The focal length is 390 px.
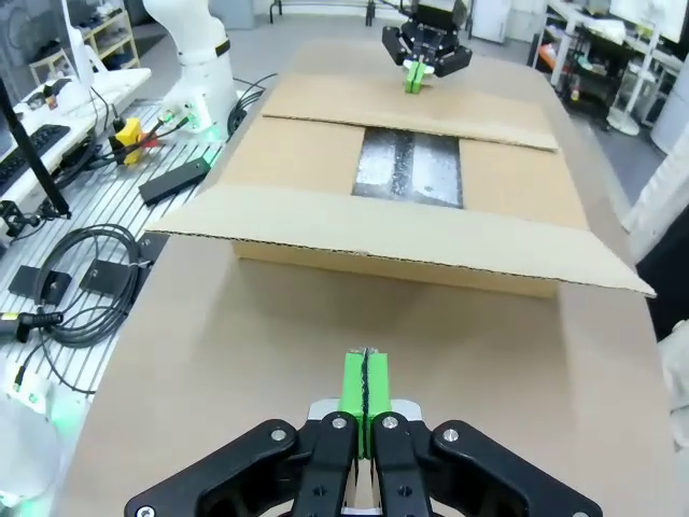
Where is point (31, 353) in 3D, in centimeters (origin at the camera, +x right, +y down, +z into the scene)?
(-46.9, 12.9, 43.5)

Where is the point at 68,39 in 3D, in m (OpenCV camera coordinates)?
(-0.620, -0.511, 0.598)

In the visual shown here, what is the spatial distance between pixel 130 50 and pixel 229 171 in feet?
11.752

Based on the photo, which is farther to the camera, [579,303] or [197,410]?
[579,303]

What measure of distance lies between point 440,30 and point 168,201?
1.841 ft

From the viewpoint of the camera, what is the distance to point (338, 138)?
0.379m

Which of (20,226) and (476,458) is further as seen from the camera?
(20,226)

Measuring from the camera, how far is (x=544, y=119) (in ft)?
1.389

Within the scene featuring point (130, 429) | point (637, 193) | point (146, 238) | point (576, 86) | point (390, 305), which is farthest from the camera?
point (576, 86)

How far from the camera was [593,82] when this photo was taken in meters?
2.091

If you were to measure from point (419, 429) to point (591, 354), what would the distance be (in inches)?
13.35

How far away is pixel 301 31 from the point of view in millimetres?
3225

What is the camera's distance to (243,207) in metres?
0.278

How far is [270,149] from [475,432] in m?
0.333

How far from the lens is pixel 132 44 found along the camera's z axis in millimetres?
2710

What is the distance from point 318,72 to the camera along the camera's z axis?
2.314ft

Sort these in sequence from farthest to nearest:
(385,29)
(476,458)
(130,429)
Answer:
(385,29) → (130,429) → (476,458)

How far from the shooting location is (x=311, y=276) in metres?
0.399

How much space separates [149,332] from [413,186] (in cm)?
30.1

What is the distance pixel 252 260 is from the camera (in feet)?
1.348

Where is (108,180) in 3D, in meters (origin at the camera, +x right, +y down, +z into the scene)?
(-0.522, -0.192, 0.732)

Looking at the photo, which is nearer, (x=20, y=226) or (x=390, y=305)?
(x=390, y=305)

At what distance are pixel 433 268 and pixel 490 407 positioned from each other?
0.145 meters
